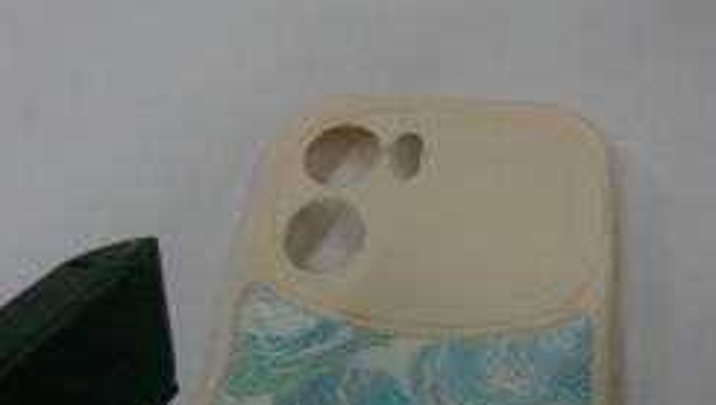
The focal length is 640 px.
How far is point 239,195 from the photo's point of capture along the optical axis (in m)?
0.167

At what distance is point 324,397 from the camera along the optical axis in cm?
12.6

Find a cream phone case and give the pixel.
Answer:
[453, 300]

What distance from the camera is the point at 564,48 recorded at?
0.564 feet

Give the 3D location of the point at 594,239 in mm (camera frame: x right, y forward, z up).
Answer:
(51, 133, -8)

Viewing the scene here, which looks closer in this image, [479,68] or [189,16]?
[479,68]

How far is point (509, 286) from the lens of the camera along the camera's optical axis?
0.131 m

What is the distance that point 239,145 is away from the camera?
175 millimetres

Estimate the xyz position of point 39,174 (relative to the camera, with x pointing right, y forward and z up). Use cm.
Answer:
(-8.5, 18.2, 0.7)

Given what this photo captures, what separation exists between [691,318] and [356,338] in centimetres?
7.2

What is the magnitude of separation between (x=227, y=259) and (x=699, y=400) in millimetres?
110

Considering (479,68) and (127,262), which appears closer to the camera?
(127,262)

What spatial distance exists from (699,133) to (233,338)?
0.399ft

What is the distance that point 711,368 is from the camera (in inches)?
4.90

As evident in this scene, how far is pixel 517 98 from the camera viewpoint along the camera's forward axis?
6.54 inches

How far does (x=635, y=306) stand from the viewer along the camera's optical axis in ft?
0.439

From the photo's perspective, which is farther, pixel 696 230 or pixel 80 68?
pixel 80 68

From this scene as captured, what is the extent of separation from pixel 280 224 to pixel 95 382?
0.077m
